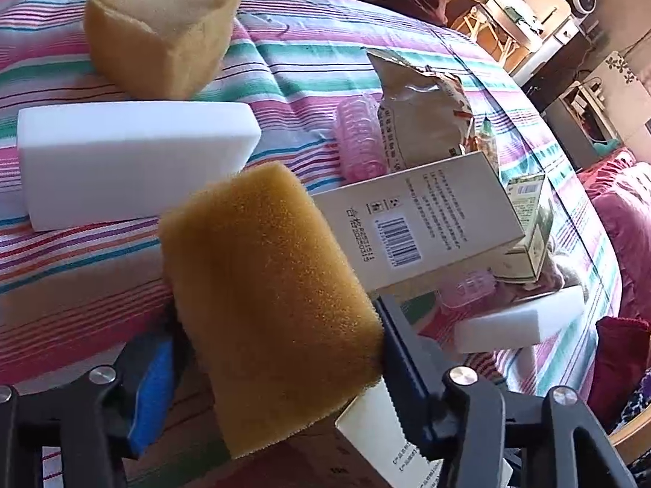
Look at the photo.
Operator: If I exchange the positions of the barcode at 394,233 and the yellow sponge wedge at 283,328, which way does the barcode at 394,233 travel in this photo, left or right?
Robot: left
Operator: If the image were rotated 180 degrees, which side of the barcode at 394,233 would the white rectangular foam block at 102,161 be on, left or right?
Robot: right
Operator: Facing the camera, which way do I nudge the white rectangular foam block at 102,161 so it gets nearer the yellow sponge wedge at 283,328, my left or right?
Robot: left
Operator: Suppose a toy car drives from the squishy yellow sponge at 160,31 straight to the photo's right side. Does it have to cross the middle of the photo?
Robot: yes
